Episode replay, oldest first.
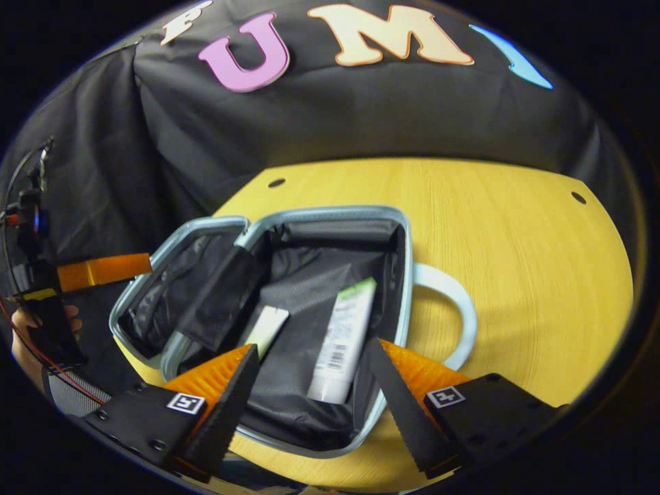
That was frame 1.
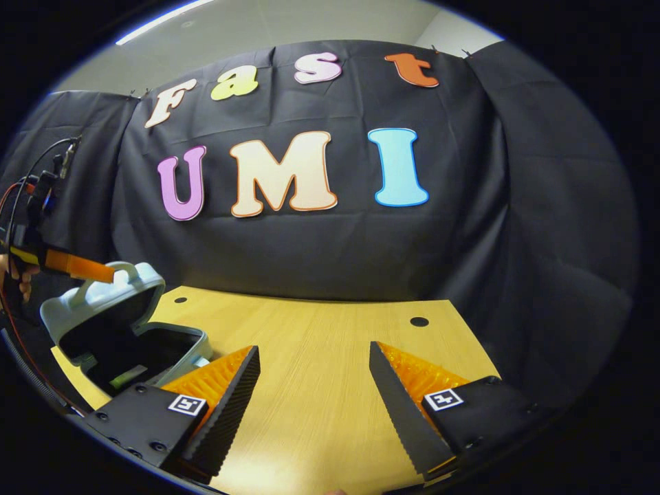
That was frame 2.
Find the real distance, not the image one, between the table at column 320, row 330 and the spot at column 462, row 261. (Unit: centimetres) 55.2cm
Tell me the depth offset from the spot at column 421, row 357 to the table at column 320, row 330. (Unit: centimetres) 13.7cm
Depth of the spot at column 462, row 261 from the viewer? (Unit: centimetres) 68.4cm
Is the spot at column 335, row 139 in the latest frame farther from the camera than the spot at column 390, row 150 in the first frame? yes
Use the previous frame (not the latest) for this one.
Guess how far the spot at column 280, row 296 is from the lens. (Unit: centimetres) 31.5cm
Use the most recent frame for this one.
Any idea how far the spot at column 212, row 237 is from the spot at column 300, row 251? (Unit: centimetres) 33.1cm
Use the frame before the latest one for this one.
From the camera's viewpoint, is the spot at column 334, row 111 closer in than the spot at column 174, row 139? yes
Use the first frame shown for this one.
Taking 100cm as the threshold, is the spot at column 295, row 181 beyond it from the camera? no
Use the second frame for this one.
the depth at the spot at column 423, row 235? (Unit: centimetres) 66.6cm
